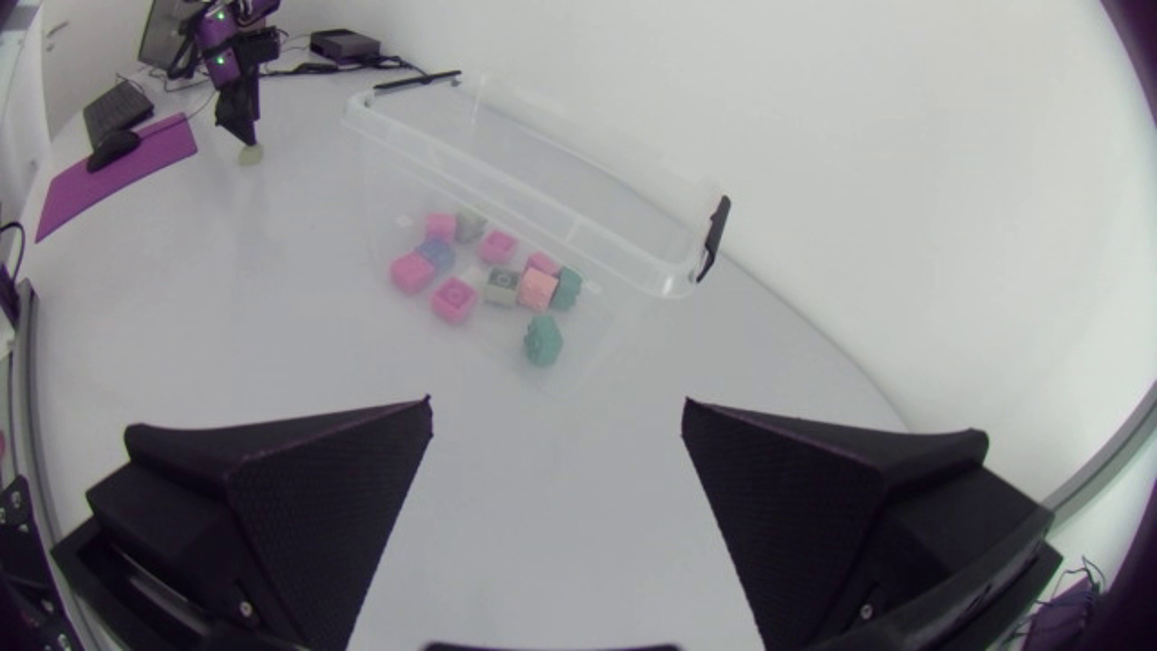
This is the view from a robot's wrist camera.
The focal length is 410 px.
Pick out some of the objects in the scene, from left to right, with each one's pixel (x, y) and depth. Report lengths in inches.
pink cube: [413, 272]; 13.5 in
blue cube: [438, 254]; 12.1 in
pink cube: [440, 226]; 11.1 in
pink cube: [454, 299]; 13.4 in
pink cube: [498, 246]; 10.5 in
gray green cube: [501, 288]; 11.7 in
pink cube: [536, 290]; 10.9 in
teal cube: [543, 340]; 12.3 in
teal cube: [564, 297]; 10.5 in
clear plastic bin: [639, 228]; 15.4 in

